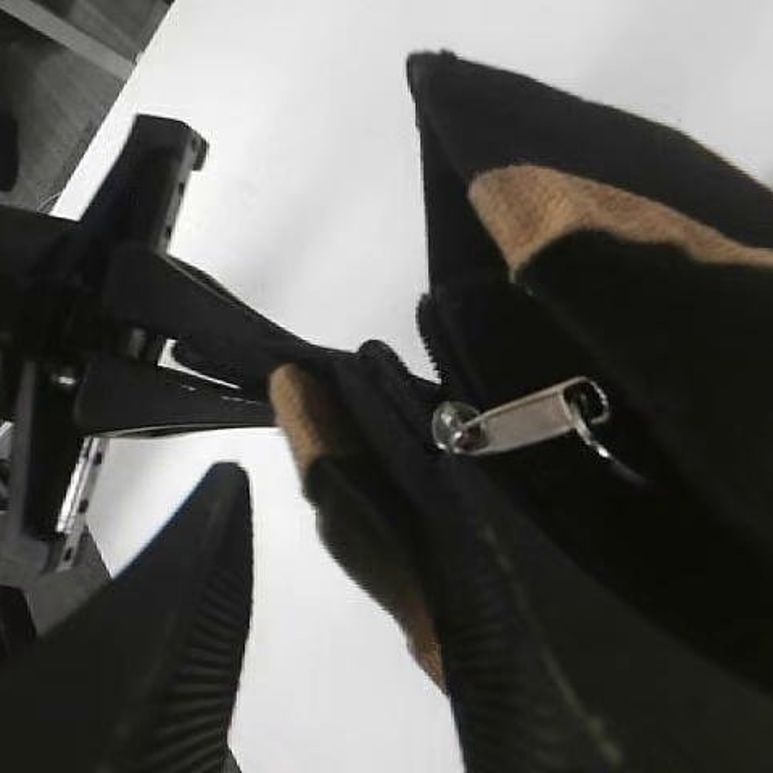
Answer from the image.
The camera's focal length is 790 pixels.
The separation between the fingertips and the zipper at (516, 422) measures 3cm.
